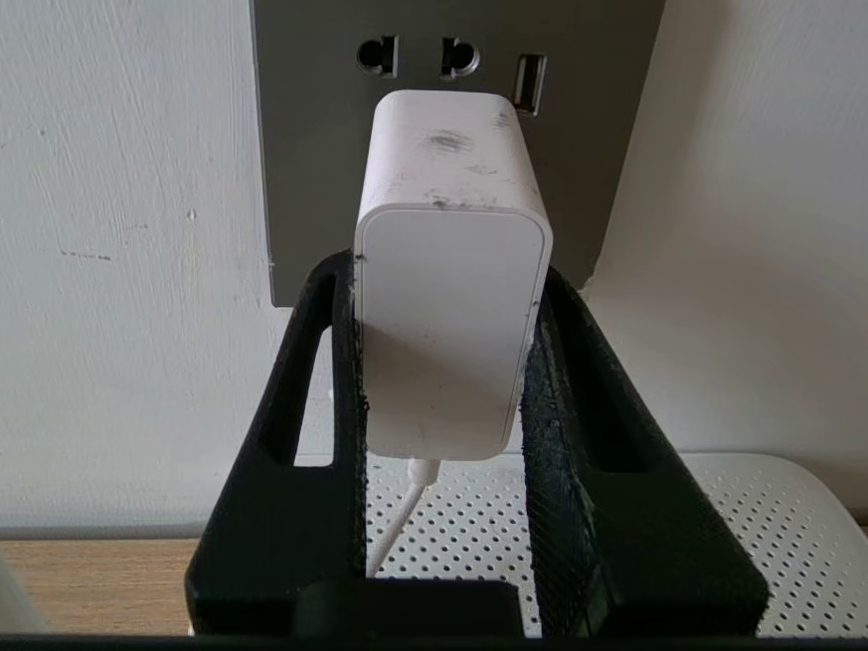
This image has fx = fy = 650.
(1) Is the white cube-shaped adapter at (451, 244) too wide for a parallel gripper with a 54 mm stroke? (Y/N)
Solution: N
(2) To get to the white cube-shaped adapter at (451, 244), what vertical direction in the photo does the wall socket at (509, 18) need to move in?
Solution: down
